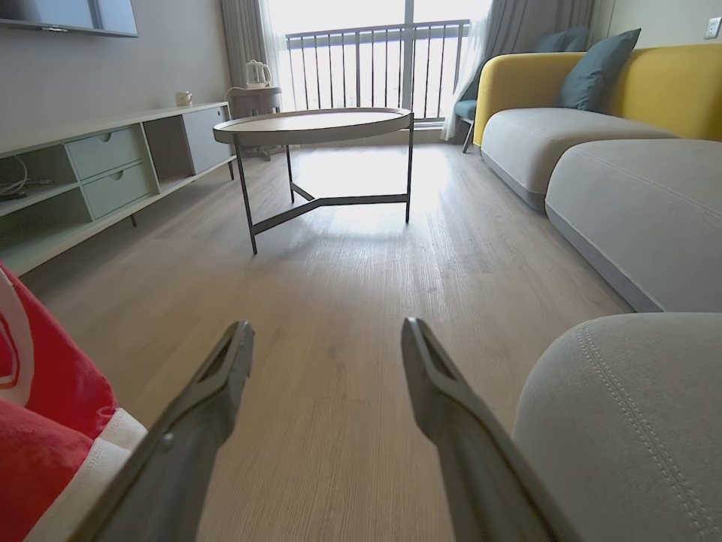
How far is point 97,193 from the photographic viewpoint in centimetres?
132.1

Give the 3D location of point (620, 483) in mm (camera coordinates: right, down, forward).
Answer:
(206, 169, 311)

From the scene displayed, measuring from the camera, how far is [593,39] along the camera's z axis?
279.9cm

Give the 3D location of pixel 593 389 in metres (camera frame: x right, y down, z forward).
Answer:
(0.223, 0.115, 0.381)

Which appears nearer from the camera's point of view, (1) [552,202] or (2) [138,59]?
(1) [552,202]

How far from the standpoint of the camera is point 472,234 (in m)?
1.496

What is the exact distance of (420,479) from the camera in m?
0.624

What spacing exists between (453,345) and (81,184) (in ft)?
4.470

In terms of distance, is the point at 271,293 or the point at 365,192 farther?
the point at 365,192

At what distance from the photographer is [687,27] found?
1.907m

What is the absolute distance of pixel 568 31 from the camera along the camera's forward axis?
266.1 centimetres

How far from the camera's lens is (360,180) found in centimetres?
228.4

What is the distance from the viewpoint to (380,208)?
1802 millimetres

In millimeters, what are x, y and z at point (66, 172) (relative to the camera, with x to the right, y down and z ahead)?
(-1041, -349, 1206)

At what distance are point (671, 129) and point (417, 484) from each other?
68.78 inches

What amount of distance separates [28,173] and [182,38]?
1.714 meters

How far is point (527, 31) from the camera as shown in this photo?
292.4 cm

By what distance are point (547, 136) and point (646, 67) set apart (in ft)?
2.247

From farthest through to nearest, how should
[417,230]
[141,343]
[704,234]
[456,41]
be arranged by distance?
[456,41]
[417,230]
[141,343]
[704,234]

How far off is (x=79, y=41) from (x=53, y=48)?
17.0 centimetres

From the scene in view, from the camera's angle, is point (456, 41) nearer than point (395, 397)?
No

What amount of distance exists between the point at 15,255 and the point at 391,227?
134.3cm

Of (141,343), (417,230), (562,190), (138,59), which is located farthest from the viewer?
(138,59)
